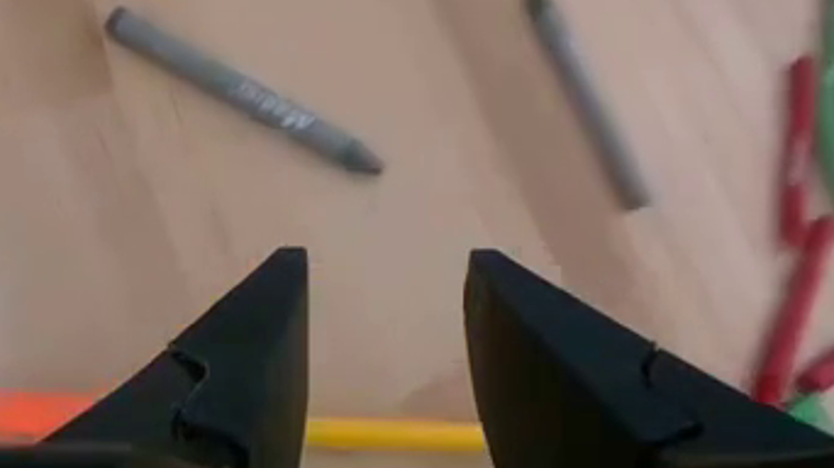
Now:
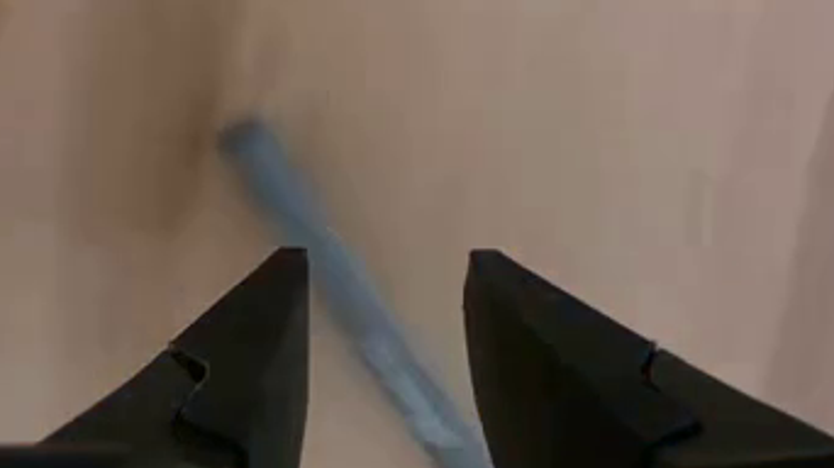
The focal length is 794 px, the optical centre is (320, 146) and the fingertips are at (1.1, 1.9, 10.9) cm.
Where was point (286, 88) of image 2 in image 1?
out of view
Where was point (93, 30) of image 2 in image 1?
[15, 0]
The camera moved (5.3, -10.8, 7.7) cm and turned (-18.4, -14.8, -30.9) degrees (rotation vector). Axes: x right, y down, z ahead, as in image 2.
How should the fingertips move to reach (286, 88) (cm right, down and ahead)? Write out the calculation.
Same point in image 1: out of view, so can't triangulate
Depth ≈ 12.5 cm
Right of the camera = (x - centre x) · depth / focal length = (286 - 320) · 12.5 / 794 = -0.5 cm
Down from the camera = (y - centre y) · depth / focal length = (88 - 146) · 12.5 / 794 = -0.9 cm
Offset = (right, down, depth) - fingertips = (-0.5, -0.9, 12.5) - (1.1, 1.9, 10.9) = (-1.6, -2.8, 1.6) cm
If I closed now, would that point be between the fingertips? no
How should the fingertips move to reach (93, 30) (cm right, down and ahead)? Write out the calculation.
Same point in image 1: (15, 0)
Lens distortion: small
Corrected for the turn = (15, 0) rotated by (18.4, 14.8, 30.9) degrees = (397, -365)
Shift in y = -365 - 30 = -395 px
Pixels from centre = -365 - 146 = -511 px
Depth = (focal length · move down - pixels from centre · move ahead) / shift = (794 · (-10.8) - (-511) · 7.7) / (-395) = (-8575.2 - (-3934.7)) / (-395) = -4640.5 / (-395) = 11.7 cm
Right of the camera = (x - centre x) · depth / focal length = (93 - 320) · 11.7 / 794 = -3.3 cm
Down from the camera = (y - centre y) · depth / focal length = (30 - 146) · 11.7 / 794 = -1.7 cm
Offset = (right, down, depth) - fingertips = (-3.3, -1.7, 11.7) - (1.1, 1.9, 10.9) = (-4.4, -3.6, 0.8) cm
If I closed now, would that point be between the fingertips? no
